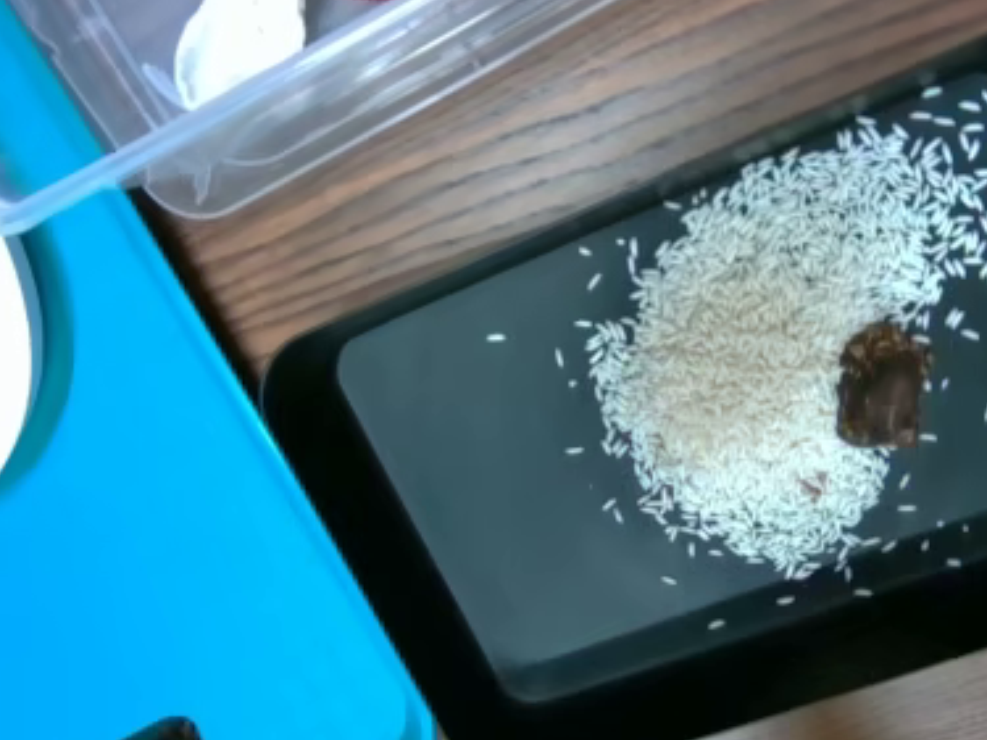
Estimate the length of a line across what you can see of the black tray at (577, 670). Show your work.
Actual span ≈ 19.4 cm
Edges: (660, 182), (877, 679)
Span in pixels = √((877 - 660)² + (679 - 182)²) = 542 px
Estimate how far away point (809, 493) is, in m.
0.316
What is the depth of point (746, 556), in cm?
32.8
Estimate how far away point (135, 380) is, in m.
0.316
